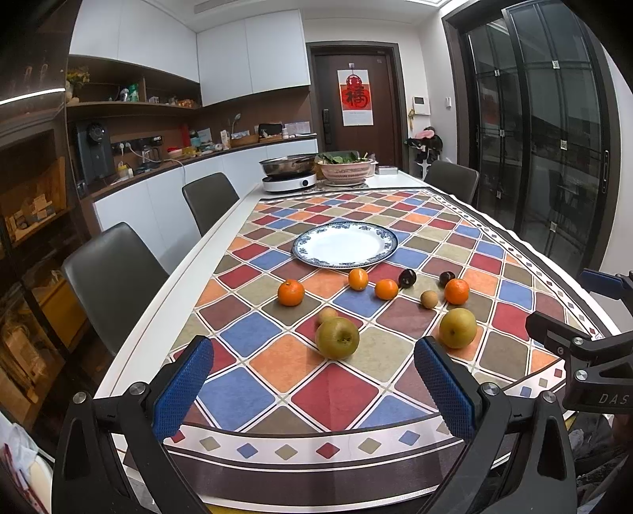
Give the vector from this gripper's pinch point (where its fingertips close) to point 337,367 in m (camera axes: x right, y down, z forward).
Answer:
(0.027, 0.078, 0.129)

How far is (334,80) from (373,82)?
0.425 metres

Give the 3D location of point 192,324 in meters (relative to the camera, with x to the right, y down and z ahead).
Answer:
(-0.191, 0.087, 0.344)

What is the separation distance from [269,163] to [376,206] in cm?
52.6

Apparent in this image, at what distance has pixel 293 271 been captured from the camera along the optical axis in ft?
1.483

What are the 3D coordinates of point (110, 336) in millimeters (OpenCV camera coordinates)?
(-647, 217, 553)

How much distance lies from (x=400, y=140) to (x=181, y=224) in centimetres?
229.5

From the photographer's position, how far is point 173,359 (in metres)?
0.270

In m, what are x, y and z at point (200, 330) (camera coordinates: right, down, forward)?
(-0.171, 0.093, 0.332)

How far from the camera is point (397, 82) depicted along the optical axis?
1888 mm

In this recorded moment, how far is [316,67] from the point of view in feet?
6.340

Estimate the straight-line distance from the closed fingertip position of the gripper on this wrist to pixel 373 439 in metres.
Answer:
0.142

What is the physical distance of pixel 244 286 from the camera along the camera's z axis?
1.398ft

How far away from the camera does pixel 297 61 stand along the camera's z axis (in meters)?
1.565

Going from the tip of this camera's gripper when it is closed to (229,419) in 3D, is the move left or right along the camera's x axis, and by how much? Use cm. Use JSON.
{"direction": "left", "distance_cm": 8.8}

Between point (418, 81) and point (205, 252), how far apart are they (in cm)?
269.1

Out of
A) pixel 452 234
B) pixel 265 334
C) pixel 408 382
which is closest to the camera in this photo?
pixel 408 382

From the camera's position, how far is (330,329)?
255 millimetres

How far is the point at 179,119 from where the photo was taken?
70.85 inches

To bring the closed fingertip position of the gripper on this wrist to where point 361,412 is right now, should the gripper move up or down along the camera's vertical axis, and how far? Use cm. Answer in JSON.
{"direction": "down", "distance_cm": 10.7}

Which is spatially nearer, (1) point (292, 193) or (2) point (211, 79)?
(1) point (292, 193)

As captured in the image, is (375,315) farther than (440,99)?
No

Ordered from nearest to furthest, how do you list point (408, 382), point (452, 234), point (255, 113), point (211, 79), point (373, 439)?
point (373, 439) → point (408, 382) → point (452, 234) → point (211, 79) → point (255, 113)

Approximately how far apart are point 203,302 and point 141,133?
1.795 meters

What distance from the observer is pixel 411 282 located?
35.9 centimetres

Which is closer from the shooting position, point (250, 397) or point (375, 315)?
point (250, 397)

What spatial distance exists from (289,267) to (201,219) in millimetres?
698
